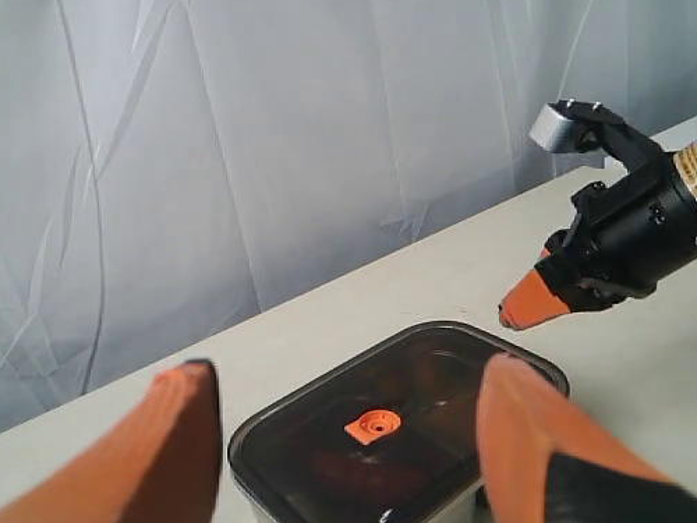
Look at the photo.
- the lid lateral displacement from the fingertips: 1.5 centimetres to the right
- TCP advance needed to reach the lid: 28.1 centimetres
